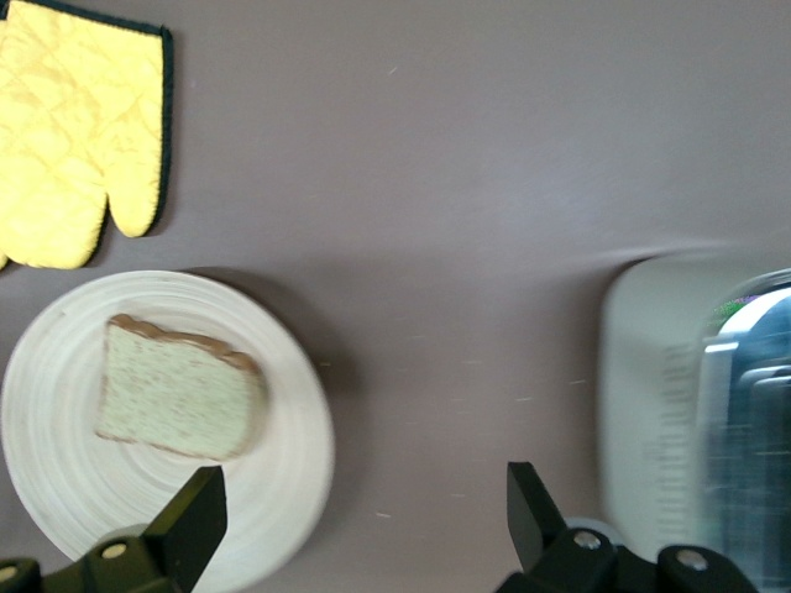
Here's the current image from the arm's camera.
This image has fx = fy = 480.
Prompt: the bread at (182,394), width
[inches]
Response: 5.7in

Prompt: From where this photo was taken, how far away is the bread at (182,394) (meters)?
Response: 0.422m

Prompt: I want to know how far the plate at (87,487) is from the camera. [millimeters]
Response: 454mm

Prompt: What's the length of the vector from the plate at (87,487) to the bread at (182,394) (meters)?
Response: 0.147m

